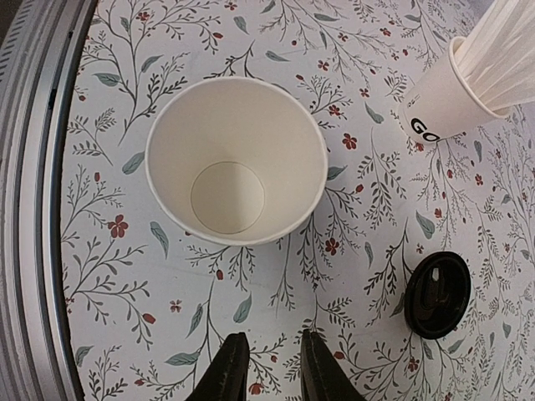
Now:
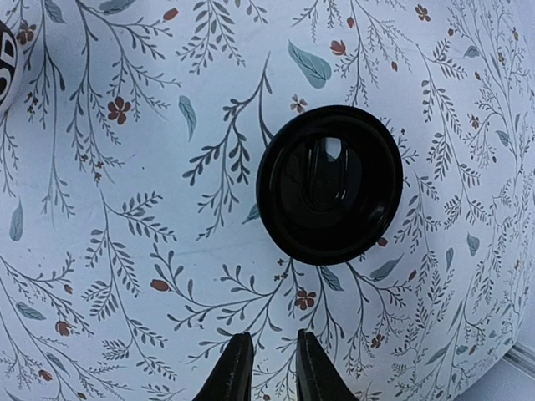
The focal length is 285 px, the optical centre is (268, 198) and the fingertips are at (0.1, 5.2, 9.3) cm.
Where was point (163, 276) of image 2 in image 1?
[342, 349]
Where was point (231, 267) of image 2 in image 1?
[380, 343]
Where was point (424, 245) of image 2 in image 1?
[477, 330]
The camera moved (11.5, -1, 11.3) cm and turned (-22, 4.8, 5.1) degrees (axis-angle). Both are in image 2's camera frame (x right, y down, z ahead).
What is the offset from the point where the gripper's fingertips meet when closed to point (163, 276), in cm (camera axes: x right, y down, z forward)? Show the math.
Same point in image 1: (342, 349)
Lens distortion: too large to triangulate
Estimated depth ~ 15.4 cm
Right of the camera ~ -6.1 cm
Down from the camera ~ 4.5 cm
Offset = (right, down, depth) - fingertips = (-6.1, 4.5, 15.4) - (0.1, 5.2, 9.3) = (-6.2, -0.7, 6.1) cm
Between the fingers? no
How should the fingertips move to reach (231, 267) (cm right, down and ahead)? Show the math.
Same point in image 1: (380, 343)
Lens distortion: too large to triangulate
Estimated depth ~ 16.5 cm
Right of the camera = (x - centre x) * depth / focal length = (231 - 268) * 16.5 / 285 = -2.1 cm
Down from the camera = (y - centre y) * depth / focal length = (267 - 198) * 16.5 / 285 = 4.0 cm
Offset = (right, down, depth) - fingertips = (-2.1, 4.0, 16.5) - (0.1, 5.2, 9.3) = (-2.2, -1.2, 7.2) cm
Between the fingers? no
